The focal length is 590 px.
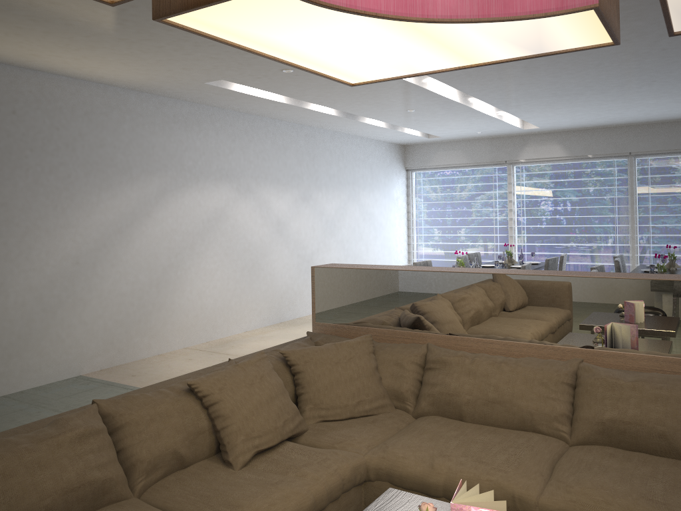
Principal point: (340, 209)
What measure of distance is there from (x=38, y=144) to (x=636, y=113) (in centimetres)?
668

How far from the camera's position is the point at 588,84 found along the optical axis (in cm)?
558

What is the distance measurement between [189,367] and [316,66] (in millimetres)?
3594

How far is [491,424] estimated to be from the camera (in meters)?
2.47

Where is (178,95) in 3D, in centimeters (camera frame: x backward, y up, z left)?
(-573, 111, 158)

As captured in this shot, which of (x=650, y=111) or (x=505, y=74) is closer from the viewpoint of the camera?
(x=505, y=74)

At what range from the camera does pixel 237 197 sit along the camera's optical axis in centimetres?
662

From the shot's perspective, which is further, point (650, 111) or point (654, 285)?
point (650, 111)

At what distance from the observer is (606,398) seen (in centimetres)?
227

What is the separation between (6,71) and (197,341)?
308 cm

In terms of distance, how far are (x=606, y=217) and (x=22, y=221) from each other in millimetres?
7589

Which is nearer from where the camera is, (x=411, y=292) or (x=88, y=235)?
(x=411, y=292)

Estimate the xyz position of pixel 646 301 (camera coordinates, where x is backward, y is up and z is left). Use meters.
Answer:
(-2.49, -0.39, -1.29)

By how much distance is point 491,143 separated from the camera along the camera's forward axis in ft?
30.9

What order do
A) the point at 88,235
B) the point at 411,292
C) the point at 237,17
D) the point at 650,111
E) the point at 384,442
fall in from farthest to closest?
1. the point at 650,111
2. the point at 88,235
3. the point at 411,292
4. the point at 384,442
5. the point at 237,17

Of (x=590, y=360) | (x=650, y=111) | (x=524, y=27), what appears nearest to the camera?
(x=524, y=27)

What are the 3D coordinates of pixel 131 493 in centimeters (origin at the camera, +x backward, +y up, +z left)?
(-193, -93, 69)

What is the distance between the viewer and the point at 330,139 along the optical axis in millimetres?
8261

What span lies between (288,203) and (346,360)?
4827 mm

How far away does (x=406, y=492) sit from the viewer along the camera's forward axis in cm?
187

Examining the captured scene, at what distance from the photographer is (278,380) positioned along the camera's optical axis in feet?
8.09

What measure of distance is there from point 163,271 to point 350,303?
302cm

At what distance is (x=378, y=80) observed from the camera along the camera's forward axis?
8.64 feet
